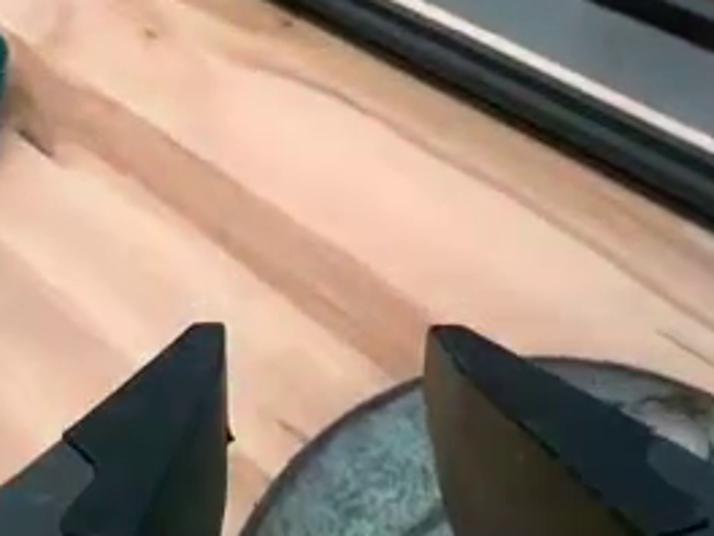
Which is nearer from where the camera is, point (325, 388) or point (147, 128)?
point (325, 388)

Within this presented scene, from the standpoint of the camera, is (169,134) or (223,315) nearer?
(223,315)

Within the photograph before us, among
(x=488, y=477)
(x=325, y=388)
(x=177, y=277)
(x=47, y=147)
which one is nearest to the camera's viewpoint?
(x=488, y=477)

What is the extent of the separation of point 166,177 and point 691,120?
1.237 metres

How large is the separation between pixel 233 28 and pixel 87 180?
11.2 cm

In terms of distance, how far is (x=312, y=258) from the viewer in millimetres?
360

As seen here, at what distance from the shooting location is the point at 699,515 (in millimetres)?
66

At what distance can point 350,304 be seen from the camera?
13.68 inches

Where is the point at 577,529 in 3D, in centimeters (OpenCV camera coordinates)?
(1.7, 2.0, 7.2)

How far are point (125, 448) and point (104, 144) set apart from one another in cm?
34.9

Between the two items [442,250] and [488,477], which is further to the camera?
[442,250]

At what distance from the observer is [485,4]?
5.299 ft

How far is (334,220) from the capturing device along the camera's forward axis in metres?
0.369

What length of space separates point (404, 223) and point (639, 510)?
0.995 feet

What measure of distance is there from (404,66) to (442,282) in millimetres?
119

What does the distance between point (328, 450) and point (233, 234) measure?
114 mm

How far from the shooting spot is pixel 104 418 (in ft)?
0.250

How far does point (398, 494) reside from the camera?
0.950 ft

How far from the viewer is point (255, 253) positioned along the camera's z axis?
14.23 inches

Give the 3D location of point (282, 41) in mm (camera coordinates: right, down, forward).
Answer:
(-37, -112, 428)

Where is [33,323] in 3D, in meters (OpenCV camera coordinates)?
(-0.132, 0.023, 0.347)

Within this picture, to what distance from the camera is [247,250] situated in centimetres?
36.2

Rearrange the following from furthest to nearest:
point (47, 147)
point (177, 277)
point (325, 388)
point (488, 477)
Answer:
point (47, 147) → point (177, 277) → point (325, 388) → point (488, 477)
